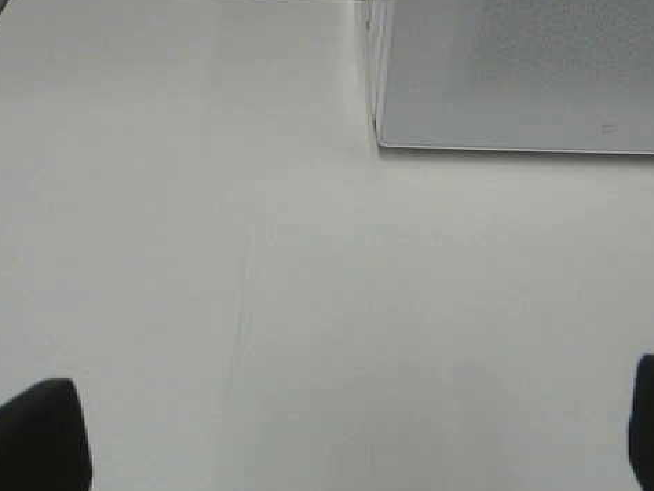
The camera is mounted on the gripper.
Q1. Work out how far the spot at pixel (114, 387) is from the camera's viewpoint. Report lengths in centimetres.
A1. 39.9 cm

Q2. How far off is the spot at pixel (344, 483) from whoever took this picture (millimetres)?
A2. 364 mm

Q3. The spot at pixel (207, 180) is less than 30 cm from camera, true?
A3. No

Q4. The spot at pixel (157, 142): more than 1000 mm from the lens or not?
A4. No

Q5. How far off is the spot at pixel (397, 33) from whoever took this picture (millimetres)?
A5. 441 mm

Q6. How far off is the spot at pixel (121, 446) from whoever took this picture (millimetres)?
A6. 376 mm

